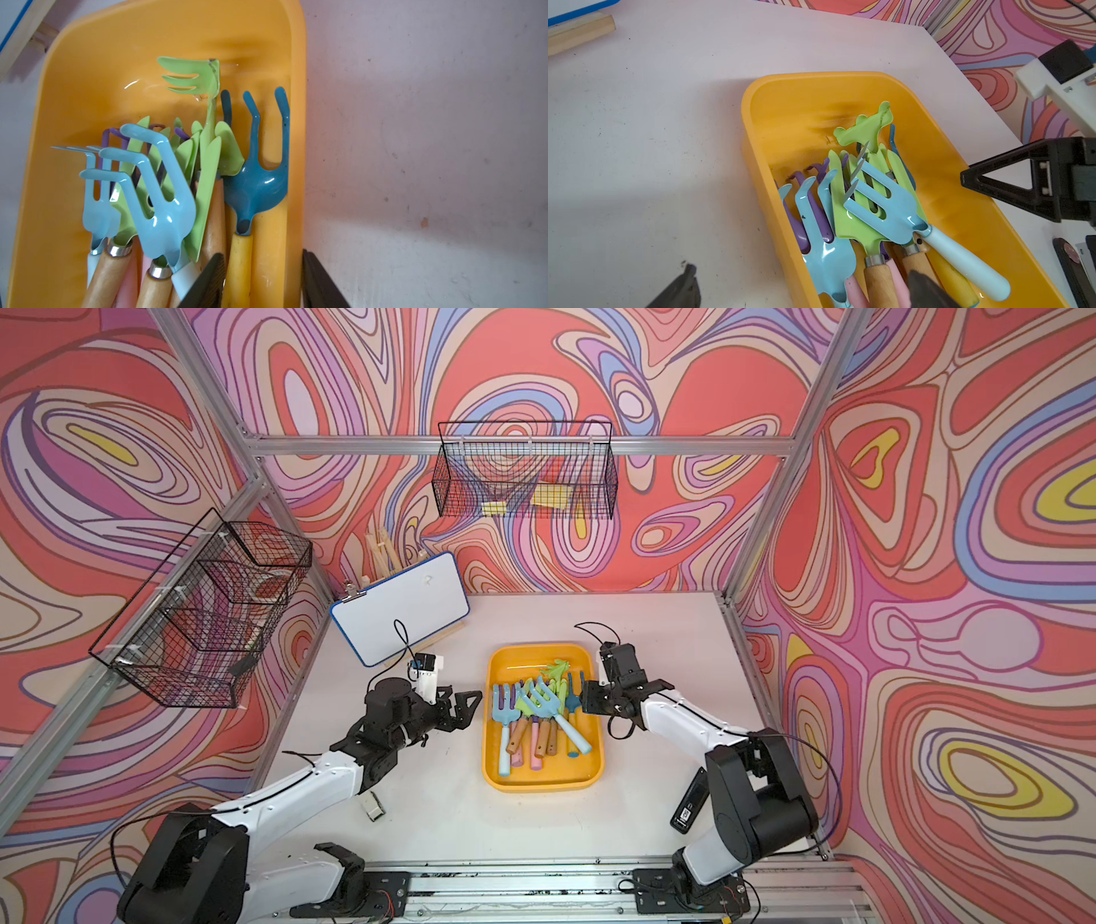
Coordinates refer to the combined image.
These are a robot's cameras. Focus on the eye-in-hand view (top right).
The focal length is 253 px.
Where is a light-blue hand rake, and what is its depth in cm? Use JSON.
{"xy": [888, 205], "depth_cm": 26.1}
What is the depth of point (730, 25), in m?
0.385
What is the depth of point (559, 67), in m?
0.244
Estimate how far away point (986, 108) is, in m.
0.590
